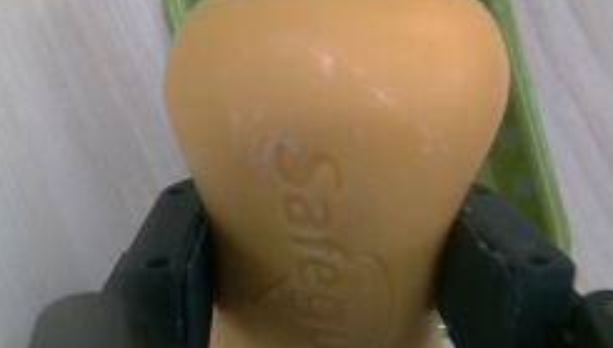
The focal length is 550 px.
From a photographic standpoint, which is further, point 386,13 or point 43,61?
point 43,61

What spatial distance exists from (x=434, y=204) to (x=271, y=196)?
23mm

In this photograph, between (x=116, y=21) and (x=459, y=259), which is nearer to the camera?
(x=459, y=259)

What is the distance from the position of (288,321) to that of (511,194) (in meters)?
0.11

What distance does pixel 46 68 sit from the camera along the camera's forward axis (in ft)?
0.59

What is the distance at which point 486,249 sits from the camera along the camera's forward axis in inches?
2.94

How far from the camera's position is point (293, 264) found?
0.08 metres

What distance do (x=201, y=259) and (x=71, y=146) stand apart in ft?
0.41

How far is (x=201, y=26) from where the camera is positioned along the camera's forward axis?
73mm

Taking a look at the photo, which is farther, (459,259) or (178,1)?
(178,1)

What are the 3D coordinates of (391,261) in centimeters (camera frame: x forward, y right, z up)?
(7.7, 1.2, -1.2)

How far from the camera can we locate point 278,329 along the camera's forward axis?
0.272 feet

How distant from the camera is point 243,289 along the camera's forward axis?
0.269ft

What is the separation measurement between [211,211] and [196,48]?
2.4 centimetres

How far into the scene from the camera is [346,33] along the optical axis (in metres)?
0.07

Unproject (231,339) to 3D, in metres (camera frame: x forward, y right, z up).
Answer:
(0.088, -0.012, -0.027)

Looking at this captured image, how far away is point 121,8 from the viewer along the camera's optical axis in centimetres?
18.1

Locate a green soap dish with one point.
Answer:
[509, 126]
